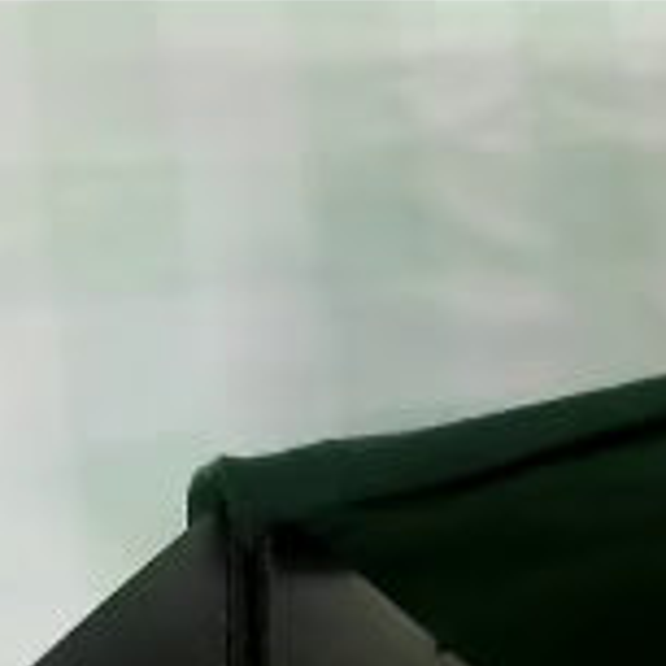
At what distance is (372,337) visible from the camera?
1.037ft

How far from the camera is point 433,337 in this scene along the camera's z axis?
0.32 meters

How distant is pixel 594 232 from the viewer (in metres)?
0.35

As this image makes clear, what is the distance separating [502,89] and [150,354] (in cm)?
14.5

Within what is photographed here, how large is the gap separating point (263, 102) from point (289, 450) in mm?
107

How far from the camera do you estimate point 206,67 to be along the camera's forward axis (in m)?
0.32

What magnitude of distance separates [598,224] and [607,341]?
0.04 m

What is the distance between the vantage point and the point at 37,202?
29.2 centimetres

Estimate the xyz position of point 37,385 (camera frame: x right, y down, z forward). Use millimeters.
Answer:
(-81, 14, 282)

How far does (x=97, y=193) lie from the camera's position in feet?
0.98

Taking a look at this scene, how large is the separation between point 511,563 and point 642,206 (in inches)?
5.04

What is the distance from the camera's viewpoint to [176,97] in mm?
313

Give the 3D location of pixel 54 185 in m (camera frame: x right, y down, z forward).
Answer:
(-0.079, -0.042, 0.295)

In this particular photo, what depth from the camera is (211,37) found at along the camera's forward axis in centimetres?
31.9

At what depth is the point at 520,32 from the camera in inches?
13.82

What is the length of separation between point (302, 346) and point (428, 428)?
4.6 cm

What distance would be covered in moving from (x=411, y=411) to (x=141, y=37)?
0.14 m

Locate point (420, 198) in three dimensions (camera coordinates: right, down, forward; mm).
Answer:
(27, -42, 331)
